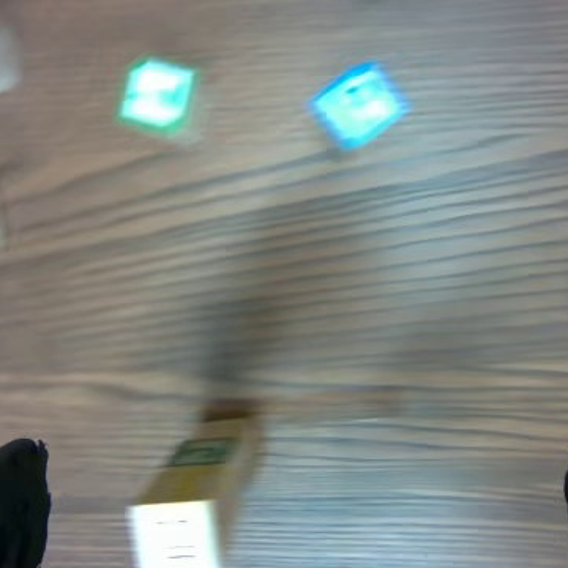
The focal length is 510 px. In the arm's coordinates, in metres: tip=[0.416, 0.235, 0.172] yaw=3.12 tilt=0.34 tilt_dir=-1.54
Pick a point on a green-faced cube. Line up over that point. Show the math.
Green-faced cube: pixel (160, 93)
Where the gripper would land: (329, 316)
Offset right in the image ≈ -0.079 m
Offset up in the image ≈ 0.107 m
Image right, in the arm's axes = (cos(yaw), sin(yaw)) = (cos(3.12), sin(3.12)) = (-1.000, 0.022)
Image up, in the arm's axes = (-sin(yaw), cos(yaw)) = (-0.022, -1.000)
Move = offset right × image right + offset up × image up = -0.079 × (-1.000, 0.022) + 0.107 × (-0.022, -1.000) = (0.077, -0.109) m
Target = tip + move = (0.416, 0.235) + (0.077, -0.109) = (0.493, 0.126) m
Length of the move = √(0.077² + (-0.109)²) = 0.133 m
Lined up to begin with (within 0.02 m)? 0.133 ≥ 0.02, so no
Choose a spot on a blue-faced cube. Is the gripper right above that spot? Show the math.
Blue-faced cube: pixel (360, 104)
Where the gripper would land: (329, 316)
Offset right in the image ≈ 0.013 m
Offset up in the image ≈ 0.102 m
Image right, in the arm's axes = (cos(yaw), sin(yaw)) = (cos(3.12), sin(3.12)) = (-1.000, 0.022)
Image up, in the arm's axes = (-sin(yaw), cos(yaw)) = (-0.022, -1.000)
Move = offset right × image right + offset up × image up = 0.013 × (-1.000, 0.022) + 0.102 × (-0.022, -1.000) = (-0.015, -0.102) m
Target = tip + move = (0.416, 0.235) + (-0.015, -0.102) = (0.401, 0.133) m
Length of the move = √((-0.015)² + (-0.102)²) = 0.103 m
Lined up (within 0.02 m)? 0.103 ≥ 0.02, so no
